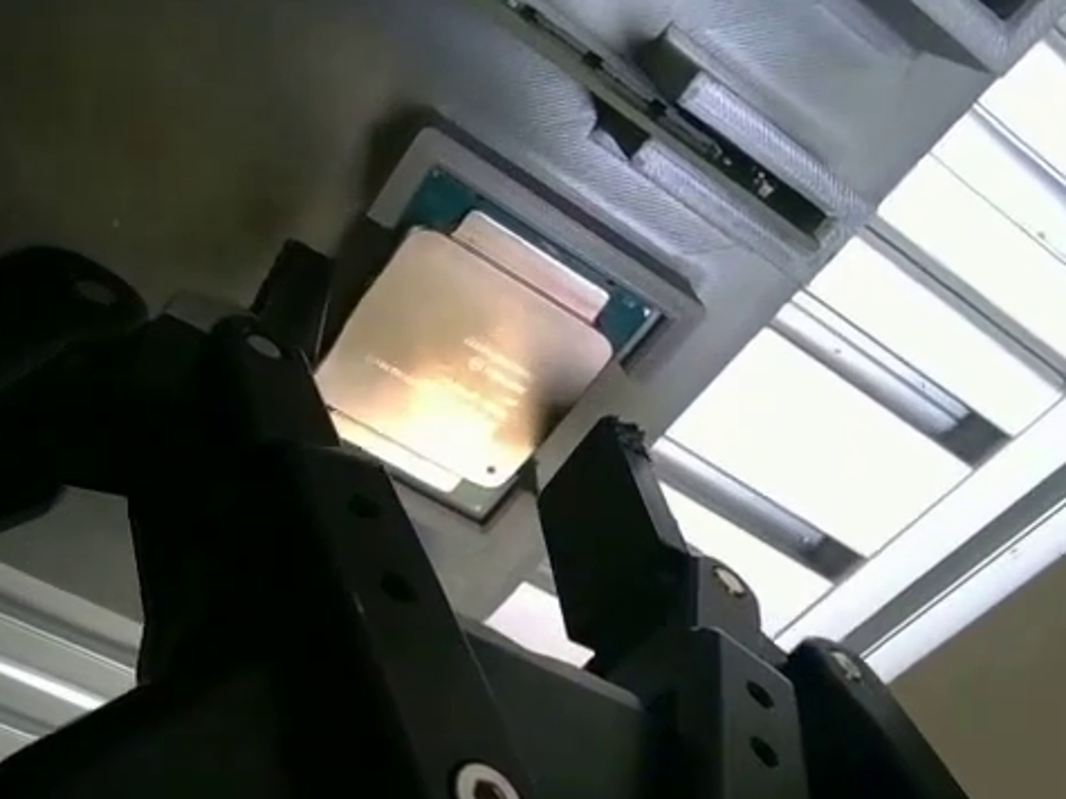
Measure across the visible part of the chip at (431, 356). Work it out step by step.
Real span ≈ 4.1 cm
Edge pixels: (357, 306), (545, 434)
Span in the image = sqrt((545 - 357)^2 + (434 - 306)^2) = 227 px
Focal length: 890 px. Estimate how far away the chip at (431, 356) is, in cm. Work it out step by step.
Depth = focal length * real span / span in the image = 890 * 4.1 / 227 = 16.1 cm
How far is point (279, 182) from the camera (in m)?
0.15
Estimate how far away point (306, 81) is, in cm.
14.2
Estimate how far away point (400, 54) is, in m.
0.14
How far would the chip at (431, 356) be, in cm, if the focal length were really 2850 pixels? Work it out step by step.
Depth = focal length * real span / span in the image = 2850 * 4.1 / 227 = 51.5 cm
